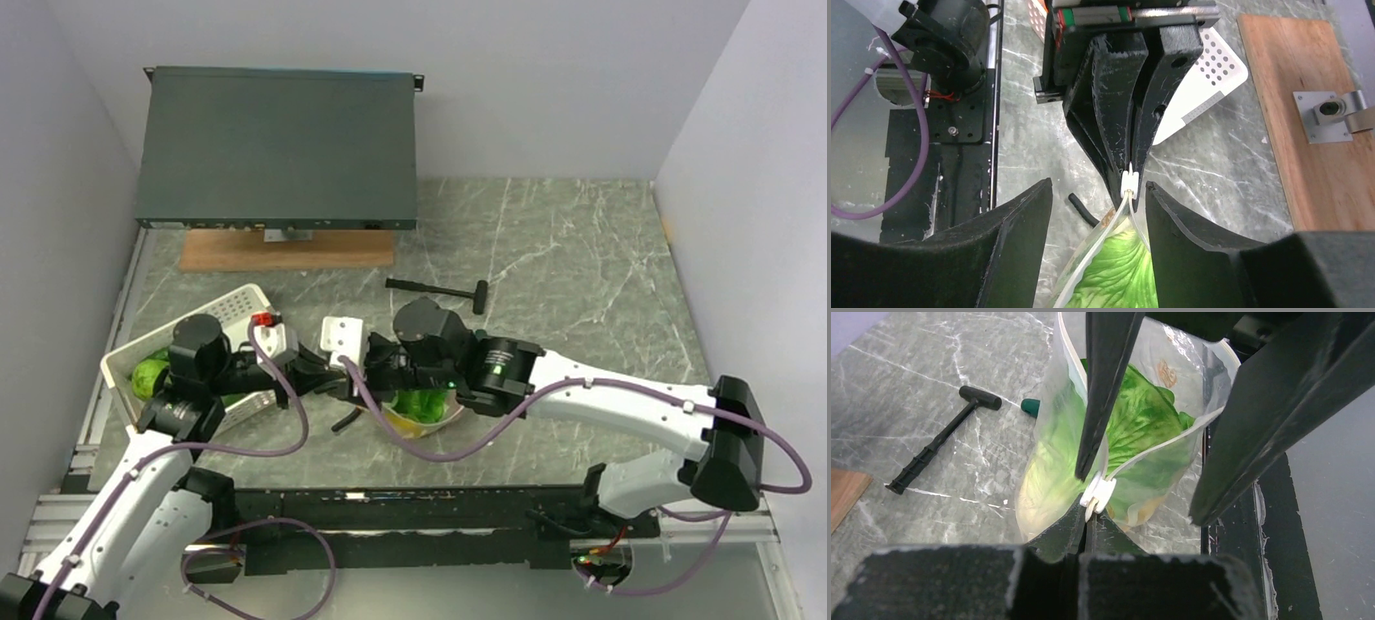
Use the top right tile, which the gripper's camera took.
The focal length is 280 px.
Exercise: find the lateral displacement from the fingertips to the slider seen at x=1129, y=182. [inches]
About 0.7 inches to the right.
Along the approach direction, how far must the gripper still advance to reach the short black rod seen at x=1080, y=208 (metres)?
The short black rod seen at x=1080, y=208: 0.102 metres.
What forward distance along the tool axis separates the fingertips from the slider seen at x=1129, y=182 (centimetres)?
It's 1.4 centimetres.
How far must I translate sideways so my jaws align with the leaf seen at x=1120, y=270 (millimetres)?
Roughly 14 millimetres to the right for the leaf seen at x=1120, y=270.
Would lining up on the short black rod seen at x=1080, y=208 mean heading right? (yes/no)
no
